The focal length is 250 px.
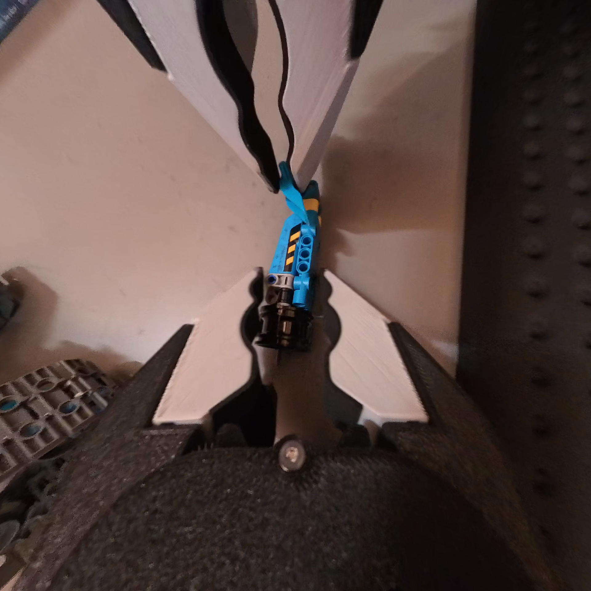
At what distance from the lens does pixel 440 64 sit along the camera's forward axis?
0.196 metres

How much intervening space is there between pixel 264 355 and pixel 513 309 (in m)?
0.134

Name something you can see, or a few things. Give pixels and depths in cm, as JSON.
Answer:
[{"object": "beige table", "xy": [112, 191], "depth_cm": 18.9}]

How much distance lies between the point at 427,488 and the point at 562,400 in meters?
0.117

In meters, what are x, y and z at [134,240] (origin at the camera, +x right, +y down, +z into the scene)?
(-0.114, -0.039, 0.176)

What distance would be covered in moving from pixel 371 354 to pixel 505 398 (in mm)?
87

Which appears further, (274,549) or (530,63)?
(530,63)

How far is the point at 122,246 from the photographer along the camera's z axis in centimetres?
17.6

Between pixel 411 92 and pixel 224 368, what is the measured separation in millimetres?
240

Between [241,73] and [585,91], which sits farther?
[585,91]

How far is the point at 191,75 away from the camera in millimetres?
82

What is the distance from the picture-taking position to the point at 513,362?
0.120 m

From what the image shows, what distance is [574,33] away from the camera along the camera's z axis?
0.550ft

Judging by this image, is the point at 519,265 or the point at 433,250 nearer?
the point at 519,265

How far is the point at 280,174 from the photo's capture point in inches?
5.00

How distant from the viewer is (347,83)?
7.9 centimetres

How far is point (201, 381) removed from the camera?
7.1cm

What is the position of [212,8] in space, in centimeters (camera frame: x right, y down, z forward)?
(-2.4, -8.3, 7.2)
